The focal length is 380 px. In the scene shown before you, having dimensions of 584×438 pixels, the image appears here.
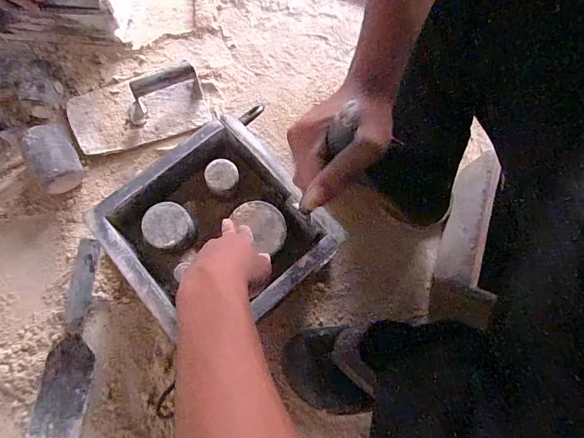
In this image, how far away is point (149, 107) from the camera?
629mm

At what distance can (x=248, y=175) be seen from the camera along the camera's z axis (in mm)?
541

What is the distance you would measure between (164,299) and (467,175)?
1.563 feet

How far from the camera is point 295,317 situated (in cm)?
56.3

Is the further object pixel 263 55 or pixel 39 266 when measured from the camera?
pixel 263 55

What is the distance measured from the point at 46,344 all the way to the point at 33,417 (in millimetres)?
93

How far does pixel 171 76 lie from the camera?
0.585 metres

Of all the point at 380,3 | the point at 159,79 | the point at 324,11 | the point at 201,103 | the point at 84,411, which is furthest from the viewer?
the point at 324,11

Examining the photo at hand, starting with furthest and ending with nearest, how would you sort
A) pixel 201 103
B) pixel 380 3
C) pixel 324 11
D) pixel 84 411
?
1. pixel 324 11
2. pixel 201 103
3. pixel 84 411
4. pixel 380 3

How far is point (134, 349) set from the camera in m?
0.541

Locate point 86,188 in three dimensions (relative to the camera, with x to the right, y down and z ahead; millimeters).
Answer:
(-332, -50, 590)

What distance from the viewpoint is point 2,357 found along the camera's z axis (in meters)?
0.523

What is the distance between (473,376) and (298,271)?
211 mm

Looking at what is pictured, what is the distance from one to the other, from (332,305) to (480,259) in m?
0.208

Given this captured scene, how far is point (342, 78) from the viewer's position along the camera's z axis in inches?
27.12

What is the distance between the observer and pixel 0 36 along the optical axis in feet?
2.073

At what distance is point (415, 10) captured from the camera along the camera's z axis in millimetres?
329

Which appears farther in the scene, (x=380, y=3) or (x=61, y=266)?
(x=61, y=266)

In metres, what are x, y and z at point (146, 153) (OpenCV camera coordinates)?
(-0.242, -0.109, 0.610)

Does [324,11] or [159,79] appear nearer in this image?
[159,79]

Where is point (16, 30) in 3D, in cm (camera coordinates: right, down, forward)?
(-49.7, -33.9, 63.1)

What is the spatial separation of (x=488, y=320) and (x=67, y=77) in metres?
0.744

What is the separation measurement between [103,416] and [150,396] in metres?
0.067
